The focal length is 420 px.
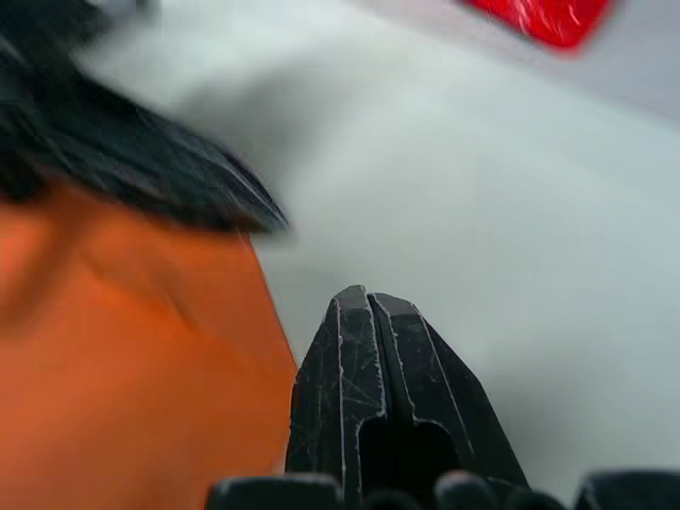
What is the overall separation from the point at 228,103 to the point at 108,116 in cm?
7.1

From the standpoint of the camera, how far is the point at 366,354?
0.221 ft

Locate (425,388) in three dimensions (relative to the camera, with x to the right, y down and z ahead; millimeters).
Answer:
(13, 21, 63)

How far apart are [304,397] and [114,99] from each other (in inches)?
4.23

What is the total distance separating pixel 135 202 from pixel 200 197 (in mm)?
18

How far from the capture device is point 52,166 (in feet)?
0.374

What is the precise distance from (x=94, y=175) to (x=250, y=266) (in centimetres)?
5.3

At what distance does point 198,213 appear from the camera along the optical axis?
121 millimetres

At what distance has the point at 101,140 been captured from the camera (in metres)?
0.114

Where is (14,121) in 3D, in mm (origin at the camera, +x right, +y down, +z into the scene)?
(-86, -34, 108)

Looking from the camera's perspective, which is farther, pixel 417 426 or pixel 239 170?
pixel 239 170

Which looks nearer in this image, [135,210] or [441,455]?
[441,455]

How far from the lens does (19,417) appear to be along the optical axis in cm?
12.7

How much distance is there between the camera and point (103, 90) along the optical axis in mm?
120

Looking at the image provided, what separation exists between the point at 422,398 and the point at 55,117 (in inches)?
4.62

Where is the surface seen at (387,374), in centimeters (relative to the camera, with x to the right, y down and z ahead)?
(0.7, 1.9, 6.5)

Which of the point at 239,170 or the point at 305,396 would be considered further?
the point at 239,170

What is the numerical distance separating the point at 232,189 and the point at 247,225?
12mm

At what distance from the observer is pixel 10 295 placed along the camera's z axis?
14.2 centimetres

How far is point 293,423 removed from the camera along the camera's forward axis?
0.061 metres

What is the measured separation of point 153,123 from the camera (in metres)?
0.124
